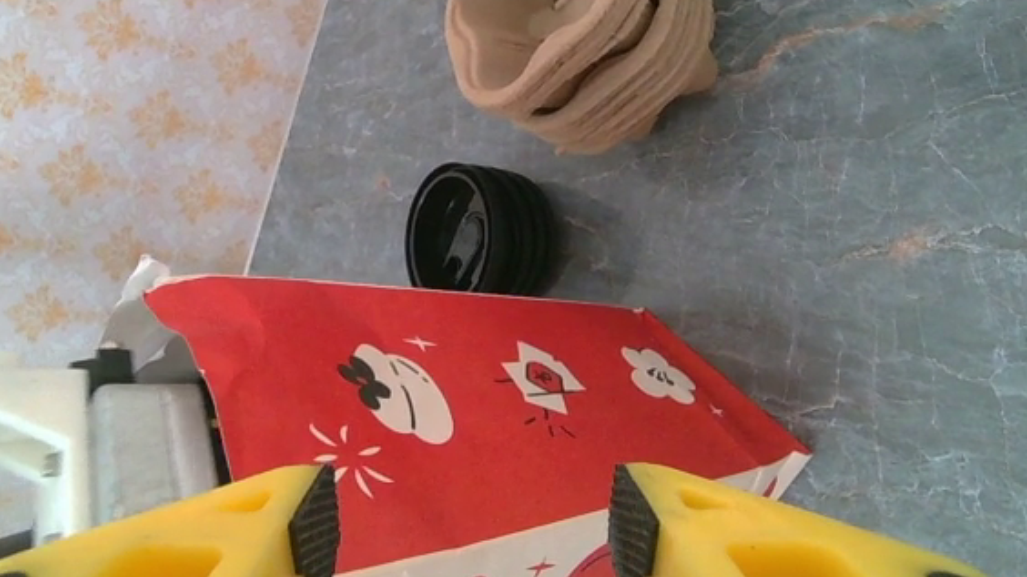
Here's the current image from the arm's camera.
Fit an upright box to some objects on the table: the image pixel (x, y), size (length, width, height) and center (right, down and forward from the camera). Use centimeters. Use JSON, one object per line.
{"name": "black plastic cup", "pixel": [468, 228], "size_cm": [8.4, 7.3, 6.4], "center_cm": [-1.6, -3.4, 43.3]}

